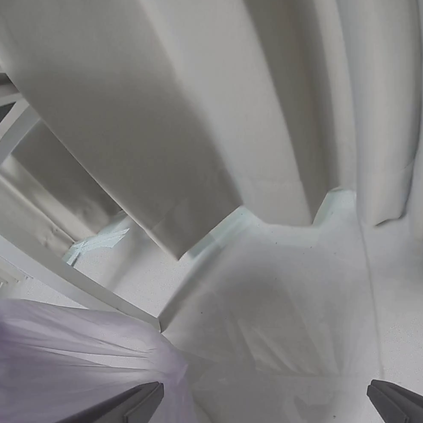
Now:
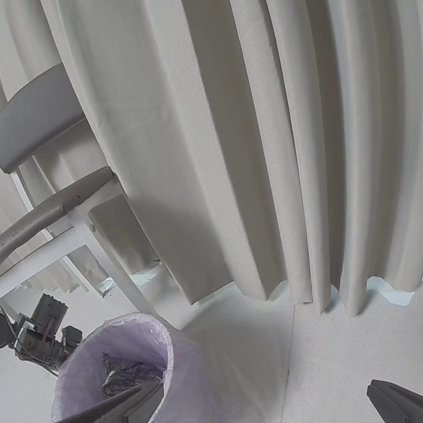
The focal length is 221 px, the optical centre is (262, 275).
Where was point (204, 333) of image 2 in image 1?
[205, 304]
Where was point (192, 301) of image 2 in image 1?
[177, 254]
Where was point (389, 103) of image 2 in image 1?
out of view
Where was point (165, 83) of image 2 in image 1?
out of view
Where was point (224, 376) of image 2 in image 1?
[257, 387]
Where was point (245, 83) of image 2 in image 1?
out of view
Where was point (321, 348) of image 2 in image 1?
out of view
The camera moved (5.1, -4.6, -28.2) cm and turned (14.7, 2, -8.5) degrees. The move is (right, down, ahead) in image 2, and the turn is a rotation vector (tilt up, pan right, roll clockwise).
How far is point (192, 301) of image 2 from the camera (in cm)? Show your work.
Same point in image 1: (177, 254)
Lens distortion: small
With the camera's turn undone = (177, 254) rotated by (-14.7, -2, 8.5) degrees = (168, 298)
Parallax in x = 168 − 192 = -24 px
Pixels from centre = 168 − 262 = -94 px
Depth = (focal length × move right − pixels from centre × move ahead) / parallax = (221 × 5.1 − (-94) × (-28.2)) / (-24) = (1127.1 − 2650.8) / (-24) = -1523.7 / (-24) = 63.5 cm
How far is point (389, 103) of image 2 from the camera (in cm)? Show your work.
Same point in image 1: out of view, so can't triangulate
Estimated depth ≈ 28.4 cm
